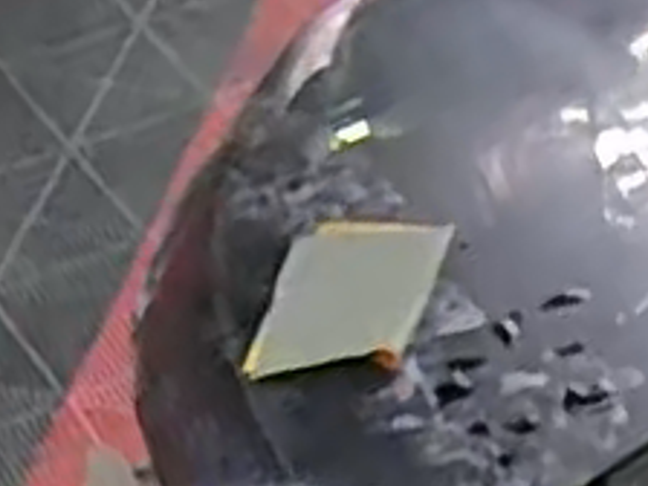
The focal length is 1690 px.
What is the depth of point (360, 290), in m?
0.723
